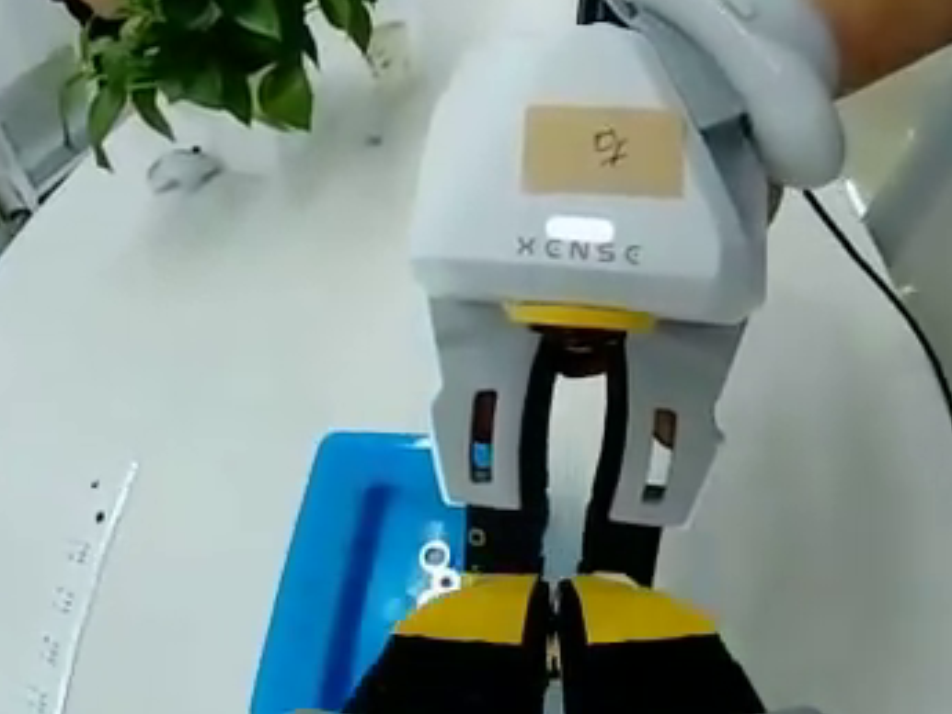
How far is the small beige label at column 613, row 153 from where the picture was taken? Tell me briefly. The small beige label at column 613, row 153 is at a depth of 9.0 cm.
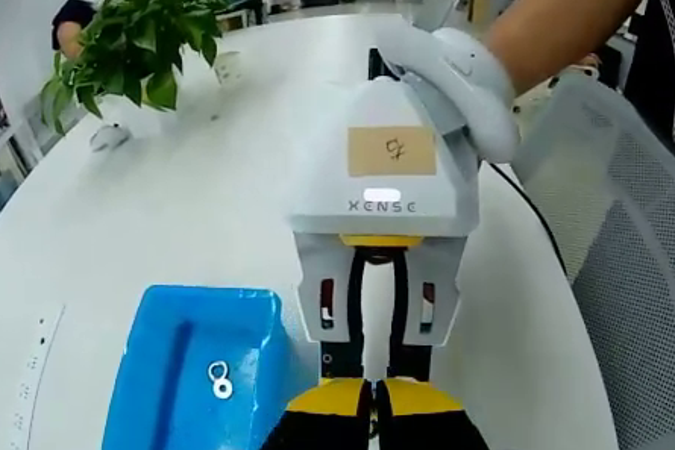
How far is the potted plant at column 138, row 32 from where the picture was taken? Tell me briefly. The potted plant at column 138, row 32 is at a depth of 30.9 cm.
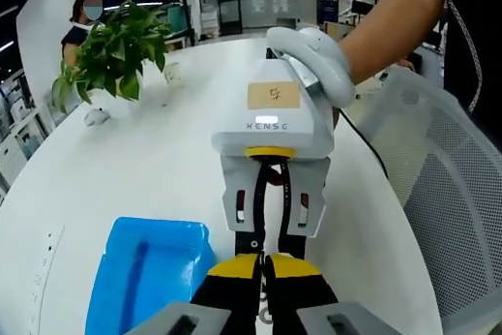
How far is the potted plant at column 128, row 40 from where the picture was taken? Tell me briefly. The potted plant at column 128, row 40 is at a depth of 34.3 cm.
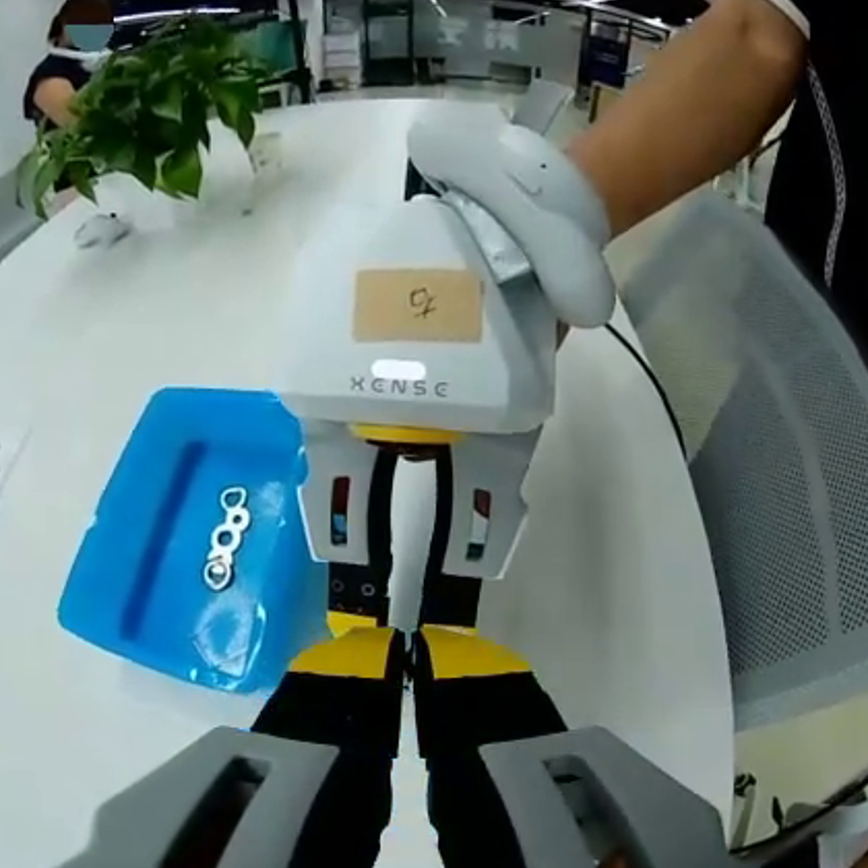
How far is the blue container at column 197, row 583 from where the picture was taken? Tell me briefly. The blue container at column 197, row 583 is at a depth of 22.7 cm.
